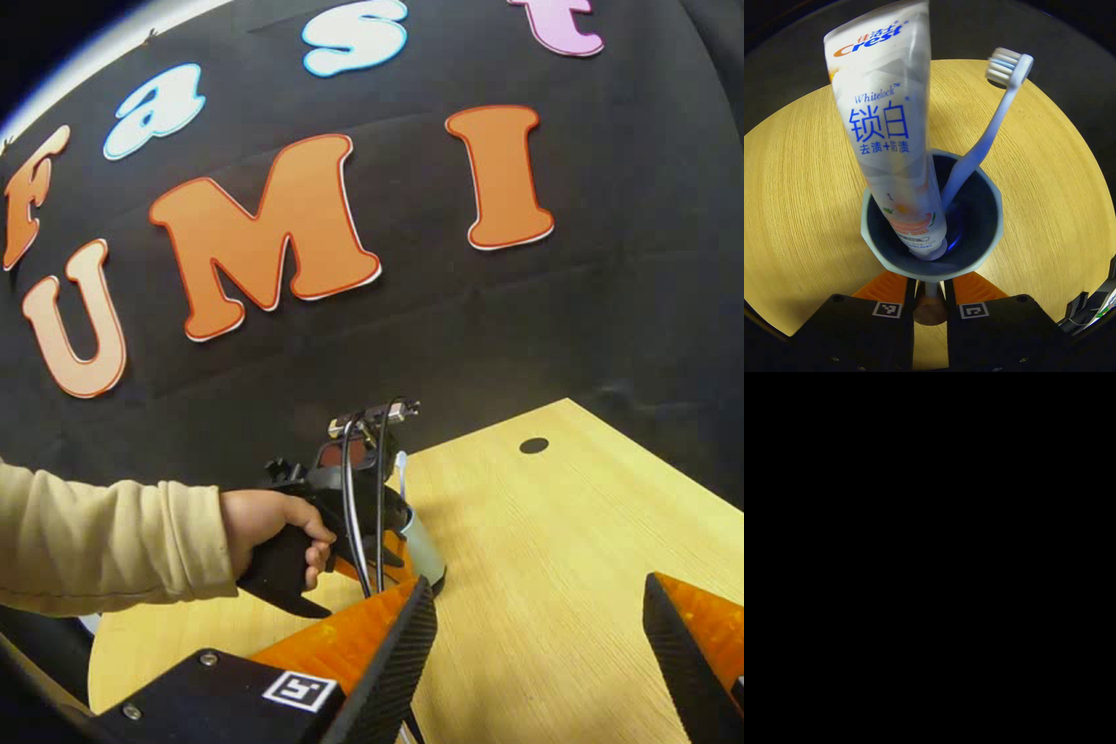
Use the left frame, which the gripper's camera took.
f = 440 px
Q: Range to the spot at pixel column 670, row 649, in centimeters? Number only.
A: 8
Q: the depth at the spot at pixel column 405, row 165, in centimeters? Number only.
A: 66
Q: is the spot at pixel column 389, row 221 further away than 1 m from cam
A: no
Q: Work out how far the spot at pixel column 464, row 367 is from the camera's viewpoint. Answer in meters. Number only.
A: 0.76
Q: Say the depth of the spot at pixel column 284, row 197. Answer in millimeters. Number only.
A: 671
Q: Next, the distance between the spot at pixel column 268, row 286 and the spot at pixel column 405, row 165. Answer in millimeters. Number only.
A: 320
